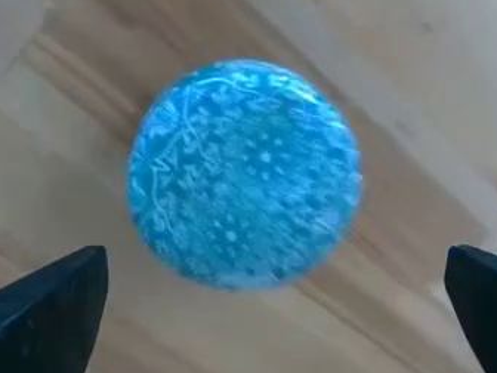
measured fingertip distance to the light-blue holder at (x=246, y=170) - 1.0 inches
